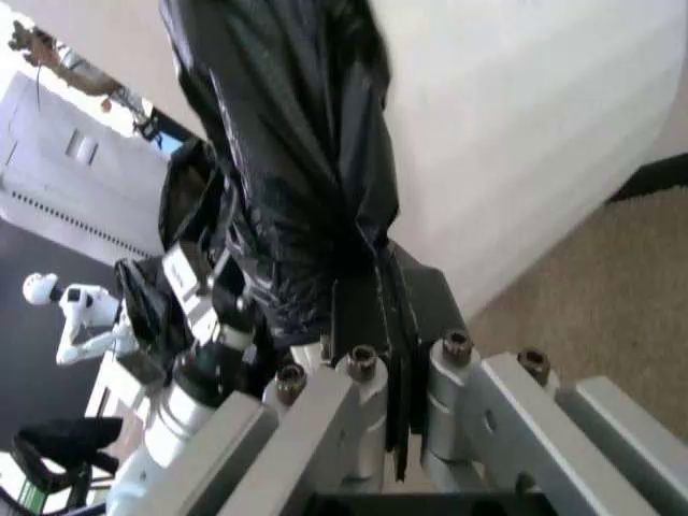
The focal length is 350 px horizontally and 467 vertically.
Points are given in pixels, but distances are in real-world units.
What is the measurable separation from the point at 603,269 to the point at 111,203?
142.4 cm

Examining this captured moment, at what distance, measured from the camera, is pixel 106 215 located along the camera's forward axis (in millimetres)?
1228

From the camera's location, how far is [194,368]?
323 millimetres

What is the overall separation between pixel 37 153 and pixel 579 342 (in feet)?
4.849

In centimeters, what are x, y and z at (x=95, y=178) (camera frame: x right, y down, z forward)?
(-84.4, -21.8, 120.6)

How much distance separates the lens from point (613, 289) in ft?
1.803

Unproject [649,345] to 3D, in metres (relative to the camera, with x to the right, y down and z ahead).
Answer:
(0.444, 0.088, 0.492)

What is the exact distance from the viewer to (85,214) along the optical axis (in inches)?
46.35

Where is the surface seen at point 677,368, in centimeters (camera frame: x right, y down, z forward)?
(45.3, 10.5, 46.2)

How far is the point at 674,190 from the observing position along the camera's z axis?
1.711 ft

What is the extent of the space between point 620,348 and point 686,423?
98 millimetres

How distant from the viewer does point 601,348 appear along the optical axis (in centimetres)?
54.0

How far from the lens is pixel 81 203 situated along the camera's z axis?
117.0 cm

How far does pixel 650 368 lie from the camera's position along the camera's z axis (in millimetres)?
484

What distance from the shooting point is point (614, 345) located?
1.729 ft
